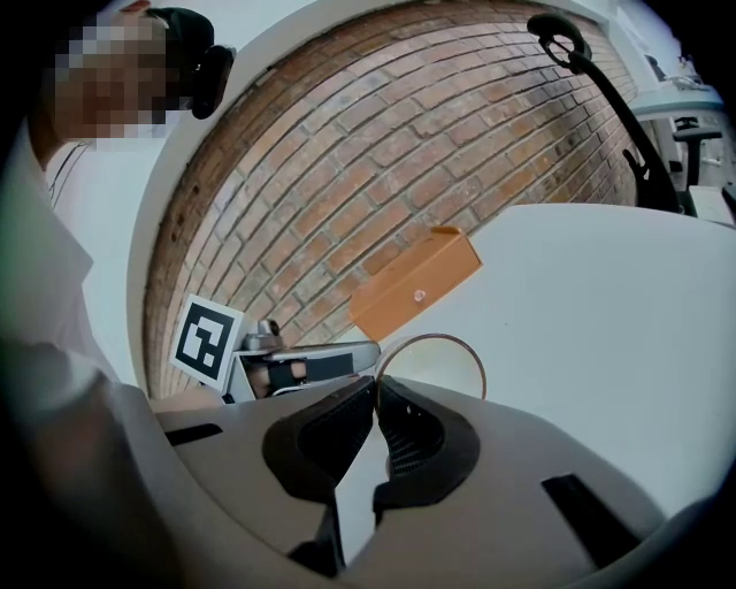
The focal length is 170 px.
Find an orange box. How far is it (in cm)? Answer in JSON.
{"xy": [435, 265], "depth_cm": 27.0}
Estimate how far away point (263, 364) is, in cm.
12.4
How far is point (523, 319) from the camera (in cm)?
15.1
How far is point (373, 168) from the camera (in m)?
0.337
